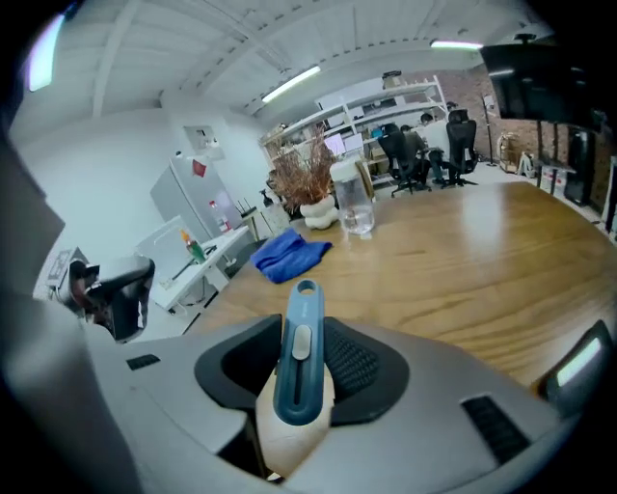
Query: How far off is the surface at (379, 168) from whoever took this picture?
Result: The surface at (379, 168) sits about 257.2 cm away.
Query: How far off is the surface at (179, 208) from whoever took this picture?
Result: The surface at (179, 208) sits about 94.8 cm away.
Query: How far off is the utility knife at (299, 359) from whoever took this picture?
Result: The utility knife at (299, 359) sits about 8.8 cm away.
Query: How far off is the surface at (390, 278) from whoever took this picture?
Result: The surface at (390, 278) sits about 19.8 cm away.
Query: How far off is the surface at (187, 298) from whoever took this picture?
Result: The surface at (187, 298) sits about 95.0 cm away.
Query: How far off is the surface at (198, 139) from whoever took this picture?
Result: The surface at (198, 139) sits about 138.1 cm away.
